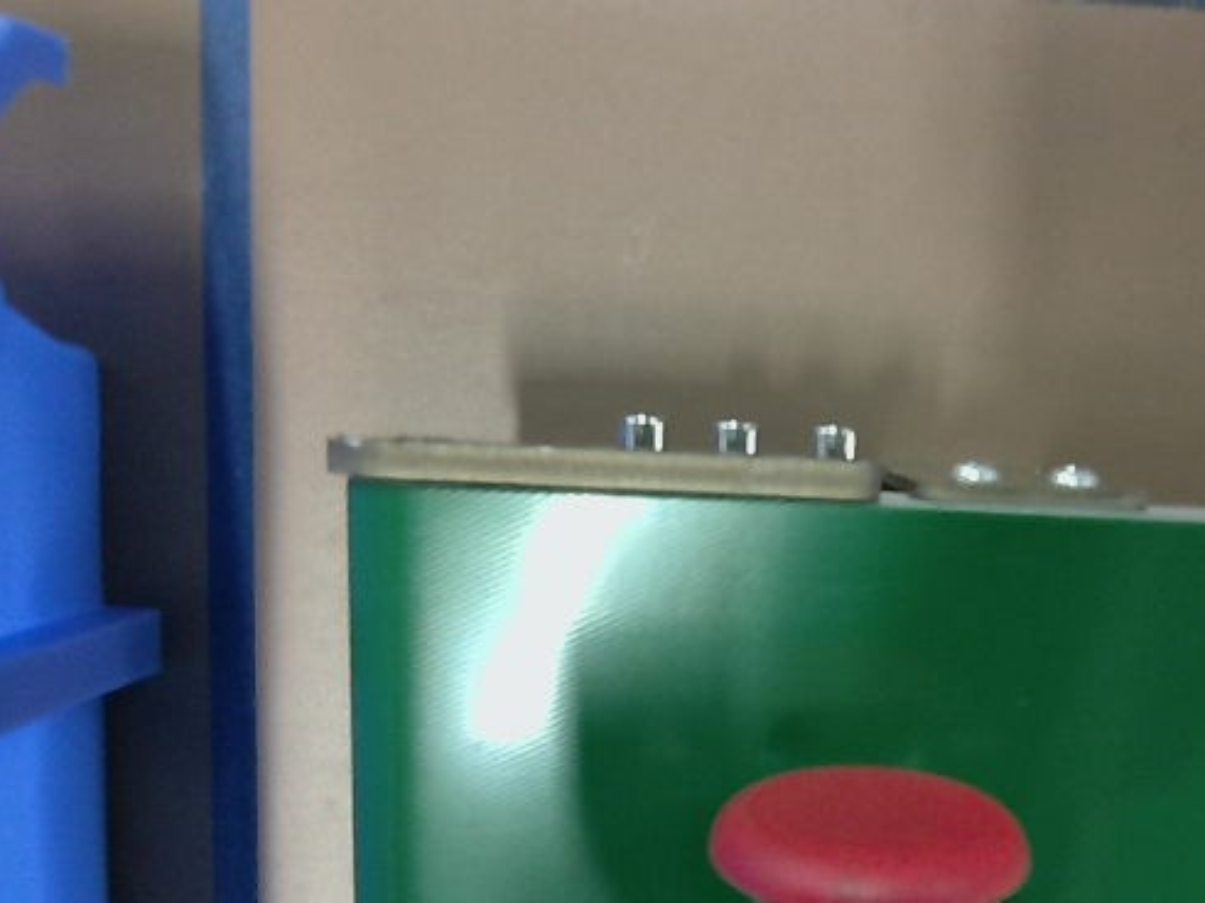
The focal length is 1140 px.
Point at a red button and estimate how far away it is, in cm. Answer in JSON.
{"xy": [845, 845], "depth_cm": 14.0}
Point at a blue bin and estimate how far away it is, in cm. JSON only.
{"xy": [55, 649], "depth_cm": 20.4}
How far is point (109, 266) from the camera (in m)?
0.231
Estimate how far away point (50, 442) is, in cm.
21.3
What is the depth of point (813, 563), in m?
0.169
